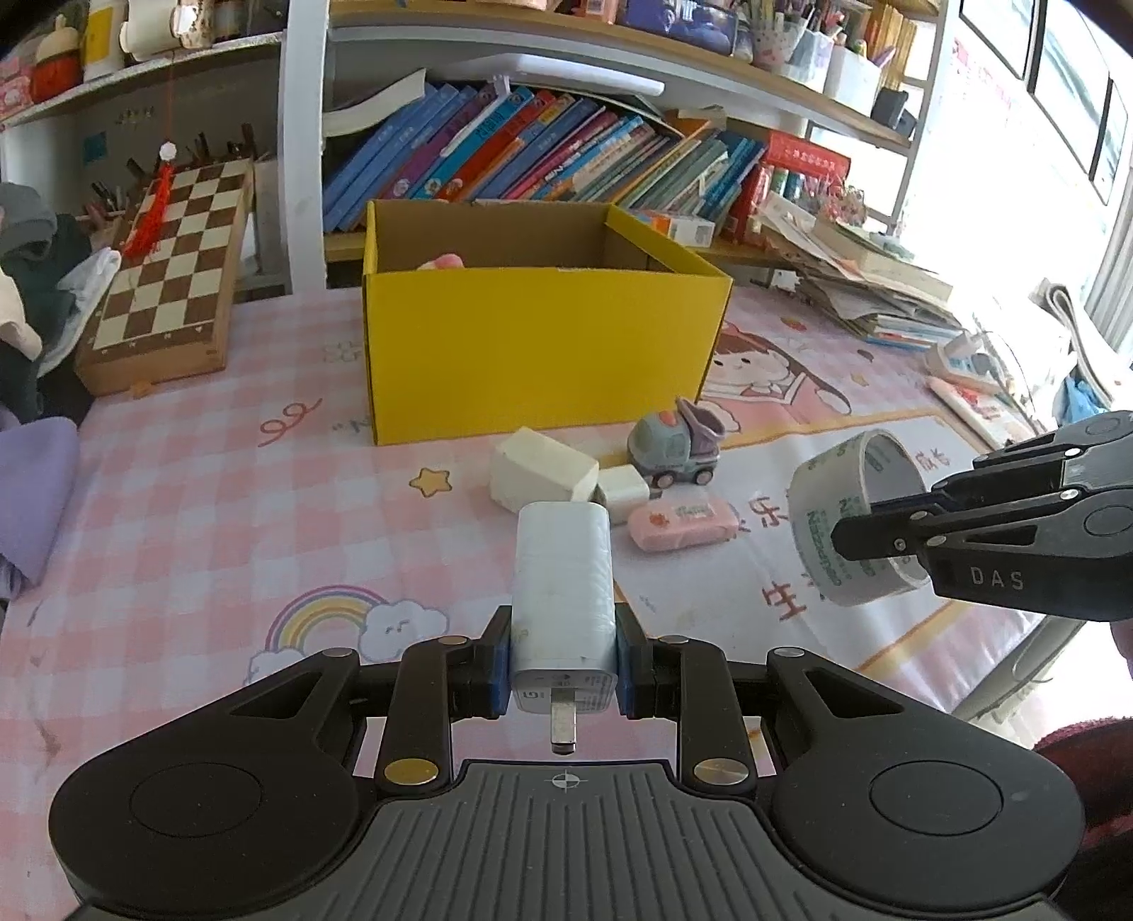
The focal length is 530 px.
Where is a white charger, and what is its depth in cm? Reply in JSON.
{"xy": [564, 582], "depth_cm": 12.7}
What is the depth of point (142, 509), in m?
0.255
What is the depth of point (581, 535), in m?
0.136
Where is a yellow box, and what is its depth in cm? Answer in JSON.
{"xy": [546, 355], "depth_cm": 32.3}
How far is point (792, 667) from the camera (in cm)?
8.4
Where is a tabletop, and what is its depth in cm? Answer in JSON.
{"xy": [213, 511], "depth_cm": 26.6}
